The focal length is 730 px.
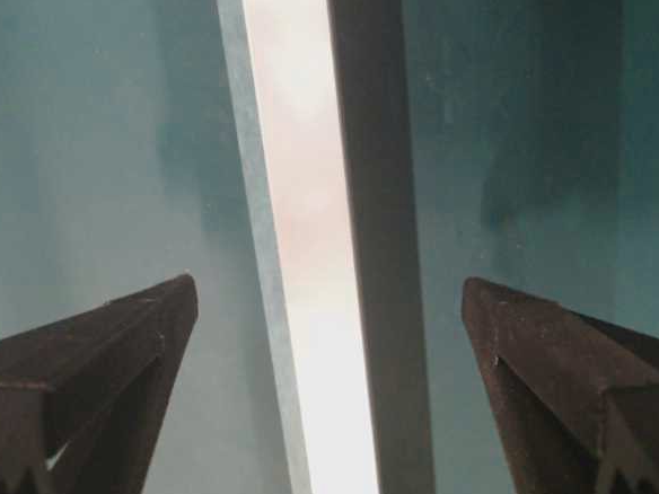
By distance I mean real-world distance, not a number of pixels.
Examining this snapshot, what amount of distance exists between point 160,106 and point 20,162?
0.037 metres

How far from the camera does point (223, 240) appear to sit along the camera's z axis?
179 mm

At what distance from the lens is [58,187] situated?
17.7 centimetres

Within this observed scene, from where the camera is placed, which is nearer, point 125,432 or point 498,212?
point 125,432

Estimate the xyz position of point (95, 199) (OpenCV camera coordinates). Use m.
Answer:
(-0.057, -0.012, 0.178)

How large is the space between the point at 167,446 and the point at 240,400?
0.083 ft

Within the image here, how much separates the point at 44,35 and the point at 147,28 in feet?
0.077

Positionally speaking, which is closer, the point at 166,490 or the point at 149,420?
the point at 149,420

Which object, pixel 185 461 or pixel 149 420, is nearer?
pixel 149 420

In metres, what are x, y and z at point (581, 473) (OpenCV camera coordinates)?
(0.038, 0.034, 0.109)

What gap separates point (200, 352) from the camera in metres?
0.190

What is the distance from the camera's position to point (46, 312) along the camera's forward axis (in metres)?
0.188

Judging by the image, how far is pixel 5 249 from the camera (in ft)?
0.597

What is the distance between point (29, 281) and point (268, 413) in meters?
0.070

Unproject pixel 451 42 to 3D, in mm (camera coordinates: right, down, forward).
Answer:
(27, -45, 161)

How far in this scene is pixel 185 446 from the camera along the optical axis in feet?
0.655

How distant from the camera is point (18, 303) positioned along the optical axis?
187 millimetres

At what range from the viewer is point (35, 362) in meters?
0.091

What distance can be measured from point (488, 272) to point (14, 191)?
0.382 feet

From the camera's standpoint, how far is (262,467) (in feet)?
0.662
